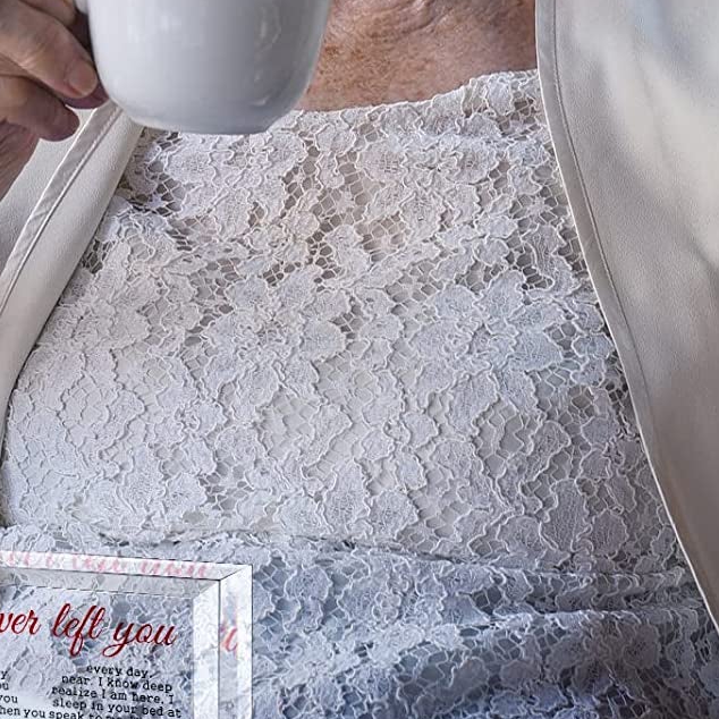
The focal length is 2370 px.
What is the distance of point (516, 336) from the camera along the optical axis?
2.00 meters

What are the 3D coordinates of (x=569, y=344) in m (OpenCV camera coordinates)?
(0.18, -0.01, 2.00)

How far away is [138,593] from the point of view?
127cm

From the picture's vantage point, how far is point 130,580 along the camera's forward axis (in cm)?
128

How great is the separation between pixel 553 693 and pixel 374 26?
2.09 ft

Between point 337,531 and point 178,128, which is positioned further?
point 337,531

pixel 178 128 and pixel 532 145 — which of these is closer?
pixel 178 128

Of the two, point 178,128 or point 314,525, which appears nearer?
point 178,128

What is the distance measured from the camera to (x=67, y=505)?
6.59 feet

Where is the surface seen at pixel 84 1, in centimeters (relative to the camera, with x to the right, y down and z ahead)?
(-19, -25, 164)

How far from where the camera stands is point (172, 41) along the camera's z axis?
148cm

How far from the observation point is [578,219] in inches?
79.0

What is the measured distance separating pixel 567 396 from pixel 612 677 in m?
0.23

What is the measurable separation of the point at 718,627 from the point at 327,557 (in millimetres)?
325

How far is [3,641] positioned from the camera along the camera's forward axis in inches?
50.8

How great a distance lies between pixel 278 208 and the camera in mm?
2060

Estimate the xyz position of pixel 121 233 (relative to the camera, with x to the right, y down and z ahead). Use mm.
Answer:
(-208, -110, 2064)

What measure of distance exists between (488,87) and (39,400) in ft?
1.59

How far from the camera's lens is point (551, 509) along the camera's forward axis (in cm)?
196

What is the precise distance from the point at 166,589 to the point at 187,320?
0.77 meters

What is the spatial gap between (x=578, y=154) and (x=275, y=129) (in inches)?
10.5
